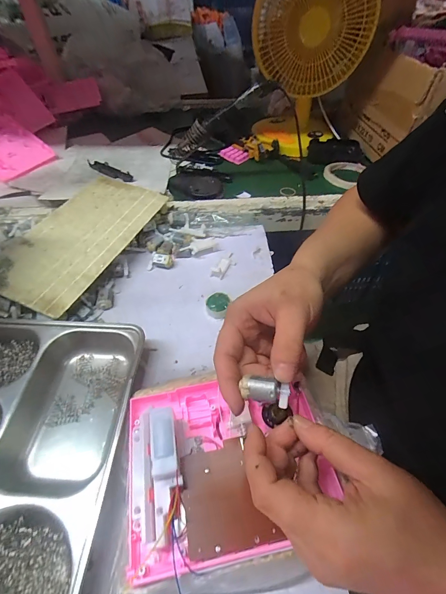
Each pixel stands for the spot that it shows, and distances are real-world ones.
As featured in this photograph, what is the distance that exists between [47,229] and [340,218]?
0.401 meters

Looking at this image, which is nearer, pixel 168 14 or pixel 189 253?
pixel 189 253

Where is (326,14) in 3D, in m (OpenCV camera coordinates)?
(0.183, -0.499, 0.536)

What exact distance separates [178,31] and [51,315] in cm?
214.7

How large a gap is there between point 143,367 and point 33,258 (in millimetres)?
215

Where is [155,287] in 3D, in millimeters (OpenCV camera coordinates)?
(-97, -14, 436)

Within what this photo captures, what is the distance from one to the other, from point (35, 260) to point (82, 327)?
0.135m

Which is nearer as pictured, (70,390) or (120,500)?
(120,500)

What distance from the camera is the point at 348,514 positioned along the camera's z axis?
0.521ft

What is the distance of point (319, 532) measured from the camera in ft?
0.510

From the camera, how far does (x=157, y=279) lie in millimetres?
446

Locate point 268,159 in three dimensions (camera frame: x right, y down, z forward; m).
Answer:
(0.102, -0.307, 0.675)

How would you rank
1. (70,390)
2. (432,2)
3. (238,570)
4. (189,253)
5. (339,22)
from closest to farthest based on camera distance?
(238,570)
(70,390)
(189,253)
(339,22)
(432,2)

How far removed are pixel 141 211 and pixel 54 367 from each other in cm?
26.6

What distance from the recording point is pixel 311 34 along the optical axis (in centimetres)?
55.3

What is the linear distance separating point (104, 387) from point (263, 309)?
208 mm

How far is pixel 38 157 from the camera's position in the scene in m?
0.657

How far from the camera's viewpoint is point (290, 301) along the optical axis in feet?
0.768

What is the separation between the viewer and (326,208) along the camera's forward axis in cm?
53.9

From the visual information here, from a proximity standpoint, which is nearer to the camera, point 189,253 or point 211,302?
point 211,302

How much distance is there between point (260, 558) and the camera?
212 millimetres

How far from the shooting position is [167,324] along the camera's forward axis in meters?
0.395

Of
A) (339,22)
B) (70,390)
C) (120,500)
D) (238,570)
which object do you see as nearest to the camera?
(238,570)
